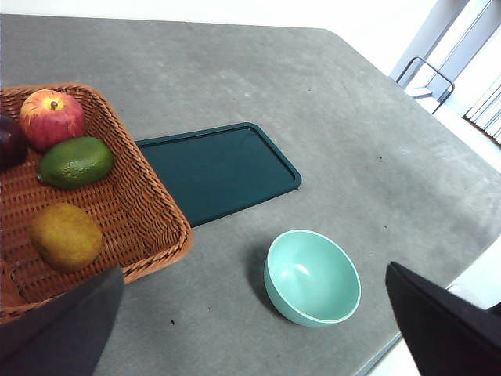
- Sorting the image centre and the green fruit located at 79,160 by x descending, which comes first, the object or the centre?
- the centre
- Splitting the photo down the middle, which half would be wrong to throw away if the green fruit located at 79,160 is needed, right or left?
- left
